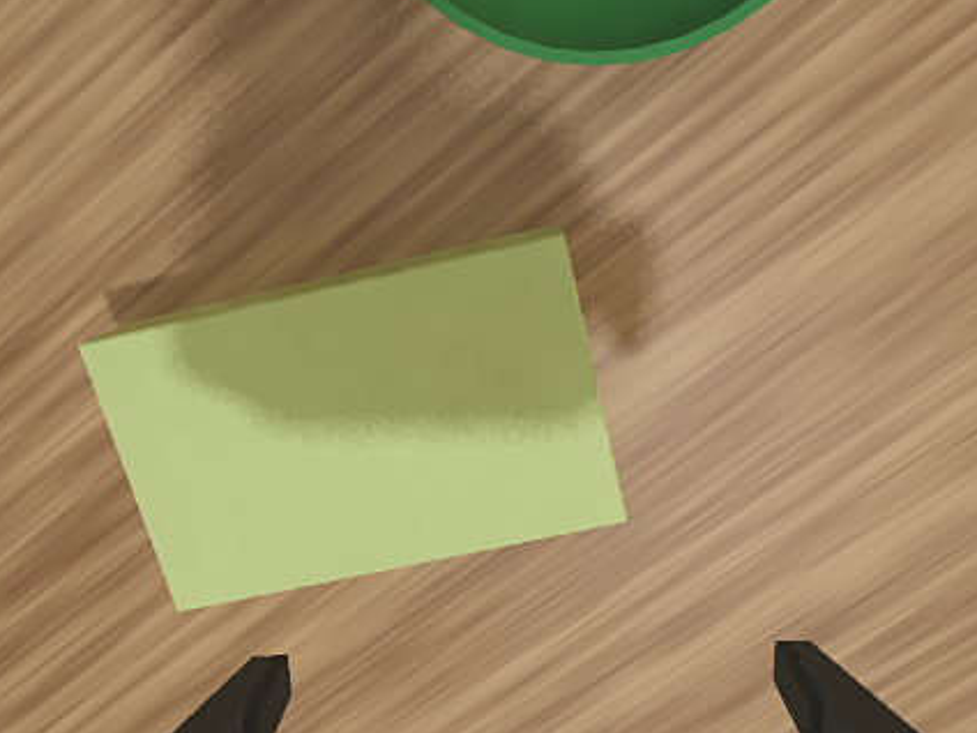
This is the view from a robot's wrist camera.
Question: fingertips—the box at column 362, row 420 distance? Reply in plain English.
Answer: Around 8.4 cm to the box.

Question: From the hand camera, give the point at column 268, row 180's vertical offset from the gripper centerline. Reply in plain English.
Answer: Nudge it 8.0 cm up.

Question: How big is the sideways gap from the hand to the point at column 637, row 556, and which way? Reply in plain English.
Answer: My estimate is 3.5 cm right.

Question: how much to nudge the hand left or right for the point at column 268, row 611
Reply in plain English.
Answer: Estimate: 8.4 cm left.

Question: What advance is still needed to bring the fingertips level with the point at column 637, row 556? Reply in plain English.
Answer: About 9.6 cm, forward only.

